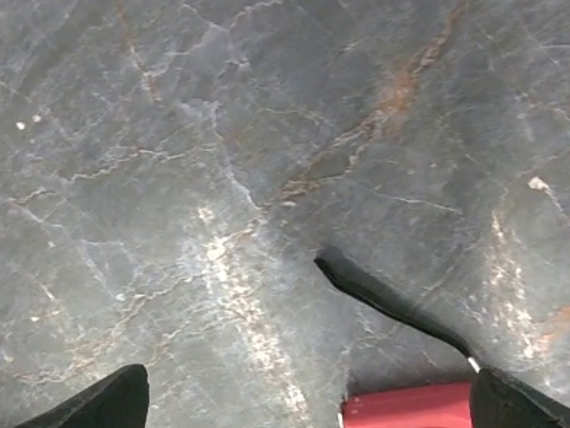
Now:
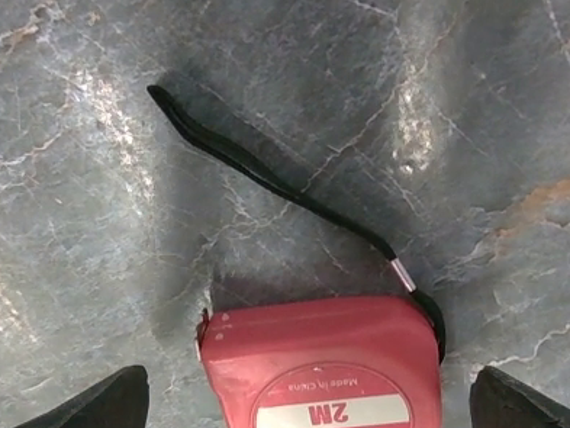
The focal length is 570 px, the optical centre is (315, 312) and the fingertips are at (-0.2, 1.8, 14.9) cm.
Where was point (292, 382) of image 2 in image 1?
out of view
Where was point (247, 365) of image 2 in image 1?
out of view
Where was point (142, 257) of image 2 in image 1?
[302, 360]
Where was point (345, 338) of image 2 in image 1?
[440, 410]
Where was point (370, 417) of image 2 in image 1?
out of view
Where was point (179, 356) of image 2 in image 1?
out of view
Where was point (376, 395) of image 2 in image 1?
out of view
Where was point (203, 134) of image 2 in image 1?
[344, 283]
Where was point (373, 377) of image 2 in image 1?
out of view
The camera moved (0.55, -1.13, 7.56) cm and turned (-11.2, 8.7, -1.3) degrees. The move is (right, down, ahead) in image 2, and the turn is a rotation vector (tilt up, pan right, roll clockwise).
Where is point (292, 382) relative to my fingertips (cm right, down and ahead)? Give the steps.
In image 1: out of view, so can't triangulate
Depth by eye: about 14.4 cm
Right of the camera = (x - centre x) * depth / focal length = (292 - 315) * 14.4 / 570 = -0.6 cm
Down from the camera = (y - centre y) * depth / focal length = (382 - 312) * 14.4 / 570 = 1.8 cm
From the fingertips = (right, down, depth) - fingertips = (-0.6, 1.8, 14.4) - (-0.2, 1.8, 14.9) = (-0.4, 0.0, -0.5) cm
Is that point where the fingertips would close? yes
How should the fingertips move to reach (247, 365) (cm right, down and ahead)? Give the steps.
In image 1: out of view, so can't triangulate
Depth by eye: about 14.2 cm
Right of the camera = (x - centre x) * depth / focal length = (247 - 315) * 14.2 / 570 = -1.7 cm
Down from the camera = (y - centre y) * depth / focal length = (365 - 312) * 14.2 / 570 = 1.3 cm
From the fingertips = (right, down, depth) - fingertips = (-1.7, 1.3, 14.2) - (-0.2, 1.8, 14.9) = (-1.5, -0.5, -0.7) cm
Is that point where the fingertips would close? yes
